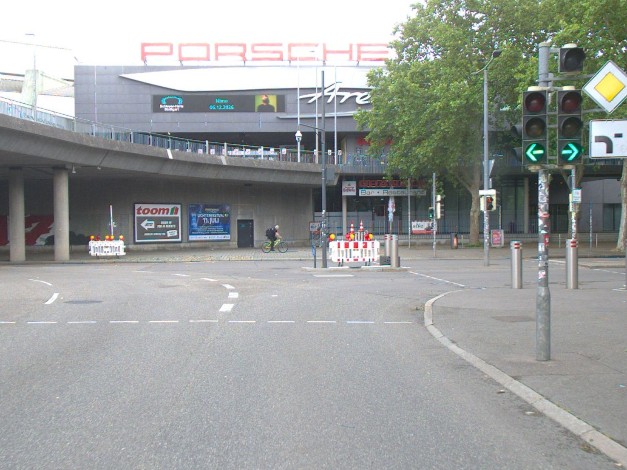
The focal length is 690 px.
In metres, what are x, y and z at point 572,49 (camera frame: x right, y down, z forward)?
(2.93, -2.00, 7.84)

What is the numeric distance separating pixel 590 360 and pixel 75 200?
146ft

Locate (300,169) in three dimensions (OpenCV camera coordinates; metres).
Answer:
(-0.96, -4.67, 51.33)

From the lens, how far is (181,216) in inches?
1987

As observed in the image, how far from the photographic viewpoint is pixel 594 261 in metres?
34.4

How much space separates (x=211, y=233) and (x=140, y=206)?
6078 mm

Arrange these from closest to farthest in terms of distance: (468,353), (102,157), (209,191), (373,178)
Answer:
1. (468,353)
2. (102,157)
3. (209,191)
4. (373,178)

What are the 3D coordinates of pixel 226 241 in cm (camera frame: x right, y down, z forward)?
(-676, 50, 5305)

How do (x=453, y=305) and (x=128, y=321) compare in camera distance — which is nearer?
(x=128, y=321)

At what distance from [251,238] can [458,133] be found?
1850cm

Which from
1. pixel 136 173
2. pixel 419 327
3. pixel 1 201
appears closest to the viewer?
pixel 419 327

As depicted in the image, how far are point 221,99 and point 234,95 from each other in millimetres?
1248

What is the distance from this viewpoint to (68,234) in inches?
1545

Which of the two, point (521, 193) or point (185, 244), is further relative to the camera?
point (521, 193)

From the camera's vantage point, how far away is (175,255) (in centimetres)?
4488

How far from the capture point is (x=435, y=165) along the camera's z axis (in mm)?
48645

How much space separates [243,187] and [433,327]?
4334cm

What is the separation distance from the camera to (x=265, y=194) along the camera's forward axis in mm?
55460

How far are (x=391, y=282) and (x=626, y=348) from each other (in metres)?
14.1

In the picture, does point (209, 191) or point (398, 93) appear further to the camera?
point (209, 191)

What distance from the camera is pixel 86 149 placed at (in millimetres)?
37918

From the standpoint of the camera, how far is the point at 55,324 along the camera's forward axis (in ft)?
38.3

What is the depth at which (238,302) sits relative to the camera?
51.4 feet
